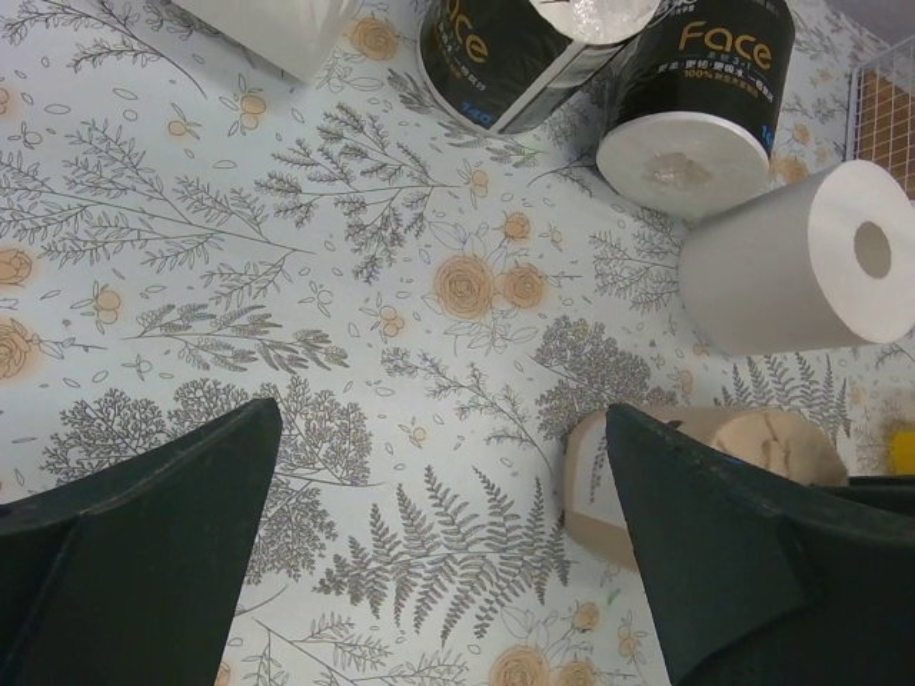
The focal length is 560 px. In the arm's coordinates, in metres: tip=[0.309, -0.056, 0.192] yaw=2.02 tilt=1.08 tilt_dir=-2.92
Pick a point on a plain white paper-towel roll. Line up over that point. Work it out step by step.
Plain white paper-towel roll: pixel (805, 267)
Spot straight below the gripper: (321, 426)
Offset right in the image ≈ 0.248 m
Offset up in the image ≈ 0.089 m
Image right, in the arm's axes = (cos(yaw), sin(yaw)) = (cos(2.02), sin(2.02)) = (-0.434, 0.901)
Image up, in the arm's axes = (-sin(yaw), cos(yaw)) = (-0.901, -0.434)
Move = offset right * image right + offset up * image up = 0.248 * (-0.434, 0.901) + 0.089 * (-0.901, -0.434) = (-0.188, 0.185) m
New position = tip + move = (0.309, -0.056) + (-0.188, 0.185) = (0.121, 0.129) m
Length of the move = sqrt((-0.188)^2 + 0.185^2) = 0.264 m
Lined up already (within 0.02 m)? 0.264 >= 0.02, so no
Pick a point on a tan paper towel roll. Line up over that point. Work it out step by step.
Tan paper towel roll: pixel (774, 439)
Spot straight below the gripper: (321, 426)
Offset right in the image ≈ 0.189 m
Offset up in the image ≈ -0.007 m
Image right, in the arm's axes = (cos(yaw), sin(yaw)) = (cos(2.02), sin(2.02)) = (-0.434, 0.901)
Image up, in the arm's axes = (-sin(yaw), cos(yaw)) = (-0.901, -0.434)
Move = offset right * image right + offset up * image up = 0.189 * (-0.434, 0.901) + (-0.007) * (-0.901, -0.434) = (-0.076, 0.173) m
New position = tip + move = (0.309, -0.056) + (-0.076, 0.173) = (0.233, 0.117) m
Length of the move = sqrt((-0.076)^2 + 0.173^2) = 0.189 m
Lined up already (within 0.02 m)? 0.189 >= 0.02, so no
